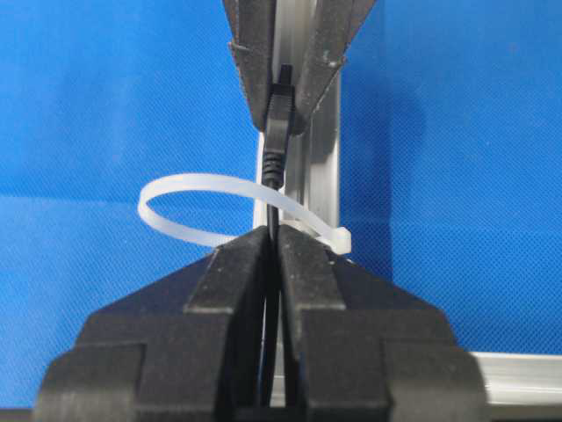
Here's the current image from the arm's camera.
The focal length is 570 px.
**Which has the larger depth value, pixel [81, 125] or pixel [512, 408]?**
Pixel [81, 125]

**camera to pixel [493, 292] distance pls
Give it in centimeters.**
Around 21.0 centimetres

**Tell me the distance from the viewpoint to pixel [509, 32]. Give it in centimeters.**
Around 25.6 centimetres

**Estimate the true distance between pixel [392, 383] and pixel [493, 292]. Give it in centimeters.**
Around 15.5 centimetres

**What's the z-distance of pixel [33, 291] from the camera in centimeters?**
Around 21.5 centimetres

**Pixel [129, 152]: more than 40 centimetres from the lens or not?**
Nope

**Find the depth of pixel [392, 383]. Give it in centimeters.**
Around 7.0 centimetres

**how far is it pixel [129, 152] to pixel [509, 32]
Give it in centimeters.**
Around 17.6 centimetres

